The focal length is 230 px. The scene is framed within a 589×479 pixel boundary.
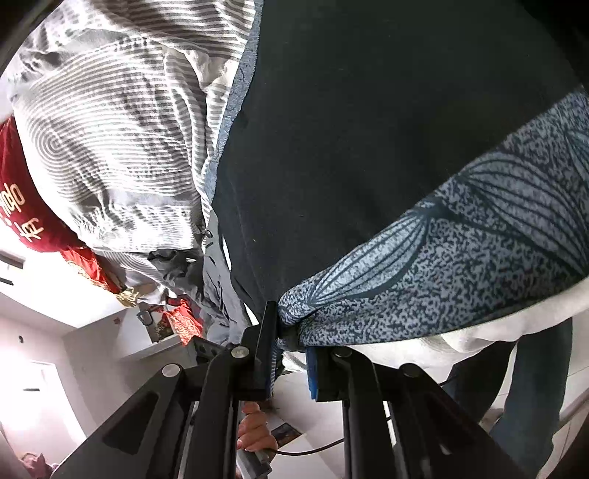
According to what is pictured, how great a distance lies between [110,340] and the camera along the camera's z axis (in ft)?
7.942

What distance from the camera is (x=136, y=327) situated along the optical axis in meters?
2.721

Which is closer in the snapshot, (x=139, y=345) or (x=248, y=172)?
(x=248, y=172)

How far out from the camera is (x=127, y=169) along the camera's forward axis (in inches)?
16.28

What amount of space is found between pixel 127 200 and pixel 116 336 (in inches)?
129.05

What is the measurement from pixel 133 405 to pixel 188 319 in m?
1.560

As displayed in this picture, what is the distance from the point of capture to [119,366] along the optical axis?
2.375 metres

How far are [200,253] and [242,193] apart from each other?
0.641 m

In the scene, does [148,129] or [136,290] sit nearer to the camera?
[148,129]

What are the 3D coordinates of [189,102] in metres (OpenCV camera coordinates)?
(-0.175, -0.258, 0.306)

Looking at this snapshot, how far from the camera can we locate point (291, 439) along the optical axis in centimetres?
272.5

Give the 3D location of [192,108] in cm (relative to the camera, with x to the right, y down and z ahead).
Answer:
(-17.4, -25.2, 31.8)

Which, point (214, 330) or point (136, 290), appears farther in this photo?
point (136, 290)

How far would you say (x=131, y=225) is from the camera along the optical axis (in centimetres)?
60.1

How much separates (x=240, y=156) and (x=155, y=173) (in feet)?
1.020

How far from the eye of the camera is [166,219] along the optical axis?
60.2cm

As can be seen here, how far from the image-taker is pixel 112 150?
0.359m

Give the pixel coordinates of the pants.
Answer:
(368, 147)

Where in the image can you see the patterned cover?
(442, 265)
